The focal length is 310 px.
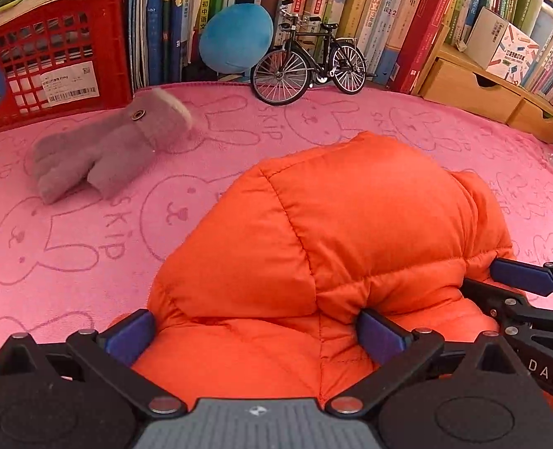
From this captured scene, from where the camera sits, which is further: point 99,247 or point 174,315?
point 99,247

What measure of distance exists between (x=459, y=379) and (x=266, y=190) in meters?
0.099

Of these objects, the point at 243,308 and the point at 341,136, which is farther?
the point at 341,136

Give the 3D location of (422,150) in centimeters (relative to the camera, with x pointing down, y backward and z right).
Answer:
(-8.4, -31.4, 16.5)

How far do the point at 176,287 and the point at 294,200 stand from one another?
61 mm

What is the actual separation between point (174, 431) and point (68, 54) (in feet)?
0.990

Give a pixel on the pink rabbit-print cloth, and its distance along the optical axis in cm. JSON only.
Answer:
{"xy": [51, 253], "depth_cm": 16.9}

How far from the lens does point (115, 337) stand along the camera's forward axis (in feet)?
0.302

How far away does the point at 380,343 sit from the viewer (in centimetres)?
11.1

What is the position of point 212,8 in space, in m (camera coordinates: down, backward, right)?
(-0.208, -0.238, -0.057)

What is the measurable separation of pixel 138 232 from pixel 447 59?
0.423 m

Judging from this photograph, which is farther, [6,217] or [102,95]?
[102,95]

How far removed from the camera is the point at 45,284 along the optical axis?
6.15 inches

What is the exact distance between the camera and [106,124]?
0.218 metres

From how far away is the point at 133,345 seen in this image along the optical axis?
0.343 feet

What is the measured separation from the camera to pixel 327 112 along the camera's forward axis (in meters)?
0.312

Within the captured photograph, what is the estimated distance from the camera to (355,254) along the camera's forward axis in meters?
0.126

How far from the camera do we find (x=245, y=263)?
0.118 meters
